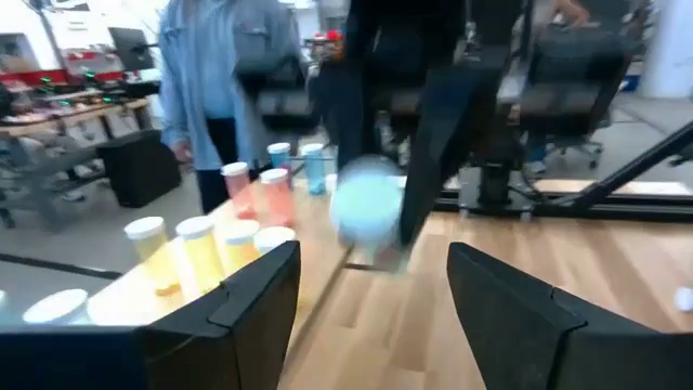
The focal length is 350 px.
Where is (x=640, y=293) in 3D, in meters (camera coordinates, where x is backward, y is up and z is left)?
(-0.440, -0.121, -0.370)

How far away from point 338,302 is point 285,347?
16.03 inches

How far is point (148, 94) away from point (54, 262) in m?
1.952

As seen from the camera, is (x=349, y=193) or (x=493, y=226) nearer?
(x=349, y=193)

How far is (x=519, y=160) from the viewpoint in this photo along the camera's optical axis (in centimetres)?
62.4

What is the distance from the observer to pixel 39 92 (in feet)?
9.948

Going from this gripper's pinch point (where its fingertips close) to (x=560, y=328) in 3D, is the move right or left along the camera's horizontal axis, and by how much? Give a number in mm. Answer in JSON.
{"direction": "right", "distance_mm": 27}

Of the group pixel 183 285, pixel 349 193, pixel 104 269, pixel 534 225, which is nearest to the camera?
pixel 349 193

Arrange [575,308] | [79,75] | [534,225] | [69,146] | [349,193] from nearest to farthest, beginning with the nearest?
1. [575,308]
2. [349,193]
3. [534,225]
4. [69,146]
5. [79,75]

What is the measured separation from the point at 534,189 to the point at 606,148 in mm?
3189

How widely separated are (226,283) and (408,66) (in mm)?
150

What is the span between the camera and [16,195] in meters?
2.982

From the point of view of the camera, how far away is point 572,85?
15.6 centimetres

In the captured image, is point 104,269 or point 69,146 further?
point 69,146

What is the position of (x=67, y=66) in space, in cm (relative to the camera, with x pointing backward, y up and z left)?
(-352.4, 133.3, 285.6)

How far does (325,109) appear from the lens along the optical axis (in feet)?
0.622

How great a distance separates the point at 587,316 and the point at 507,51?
5.76 inches

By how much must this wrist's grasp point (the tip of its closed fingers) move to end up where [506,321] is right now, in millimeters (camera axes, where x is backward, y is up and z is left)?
(33, -8, -25)

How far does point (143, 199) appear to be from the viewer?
3.047 meters

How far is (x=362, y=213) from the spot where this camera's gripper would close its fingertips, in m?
0.033

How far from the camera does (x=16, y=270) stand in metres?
2.250

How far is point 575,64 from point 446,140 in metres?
0.066

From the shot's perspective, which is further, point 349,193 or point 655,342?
point 349,193

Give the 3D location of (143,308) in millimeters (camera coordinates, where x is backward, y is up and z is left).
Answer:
(-280, -89, 165)

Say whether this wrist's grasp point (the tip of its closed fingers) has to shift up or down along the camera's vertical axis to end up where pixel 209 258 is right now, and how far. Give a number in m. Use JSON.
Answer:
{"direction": "down", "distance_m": 0.029}

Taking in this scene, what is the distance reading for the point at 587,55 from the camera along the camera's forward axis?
15.3 centimetres

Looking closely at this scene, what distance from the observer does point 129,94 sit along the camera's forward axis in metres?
3.485
